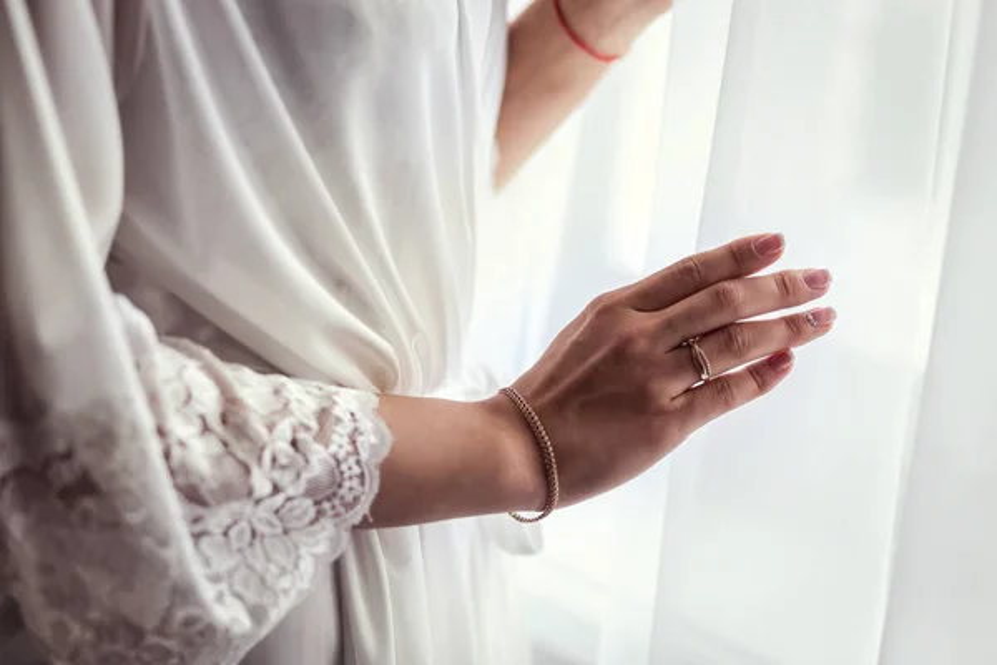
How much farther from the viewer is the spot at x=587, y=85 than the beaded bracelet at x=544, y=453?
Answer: 136 mm
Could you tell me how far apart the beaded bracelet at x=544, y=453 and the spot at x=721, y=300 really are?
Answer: 110 mm
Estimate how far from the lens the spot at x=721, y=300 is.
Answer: 715 mm
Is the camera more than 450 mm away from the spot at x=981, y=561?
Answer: yep
